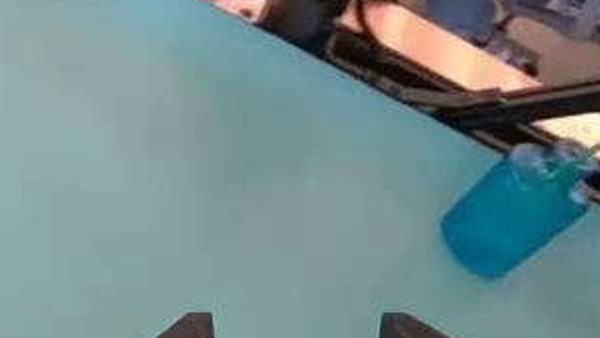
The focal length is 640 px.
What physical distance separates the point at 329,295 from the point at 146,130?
162 millimetres

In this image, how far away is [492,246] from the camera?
0.46m

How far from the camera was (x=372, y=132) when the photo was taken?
51.8cm

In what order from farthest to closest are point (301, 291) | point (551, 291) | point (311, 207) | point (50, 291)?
point (551, 291)
point (311, 207)
point (301, 291)
point (50, 291)

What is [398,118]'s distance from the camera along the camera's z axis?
21.27 inches

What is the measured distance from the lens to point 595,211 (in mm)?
570

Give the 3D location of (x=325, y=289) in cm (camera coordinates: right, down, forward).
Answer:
(1.6, 7.8, 40.5)

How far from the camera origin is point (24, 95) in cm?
39.9

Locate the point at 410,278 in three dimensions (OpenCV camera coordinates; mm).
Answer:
(75, 76, 442)

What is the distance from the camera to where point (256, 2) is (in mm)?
529

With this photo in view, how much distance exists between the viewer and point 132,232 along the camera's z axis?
0.37 metres

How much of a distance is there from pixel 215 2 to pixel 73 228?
0.761 feet

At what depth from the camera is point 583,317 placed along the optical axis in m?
0.49

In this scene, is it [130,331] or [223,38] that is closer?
[130,331]

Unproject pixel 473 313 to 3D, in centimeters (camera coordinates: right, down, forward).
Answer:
(11.9, 10.1, 44.6)

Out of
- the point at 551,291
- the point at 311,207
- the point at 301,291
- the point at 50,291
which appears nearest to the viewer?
the point at 50,291

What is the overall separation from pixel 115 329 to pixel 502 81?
476mm

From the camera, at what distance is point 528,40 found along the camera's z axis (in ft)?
7.68

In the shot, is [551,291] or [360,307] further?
[551,291]

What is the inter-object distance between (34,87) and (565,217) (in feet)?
1.18

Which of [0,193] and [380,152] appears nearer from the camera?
[0,193]

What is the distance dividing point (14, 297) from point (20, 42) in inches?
7.57

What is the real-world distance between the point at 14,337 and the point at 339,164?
263 millimetres
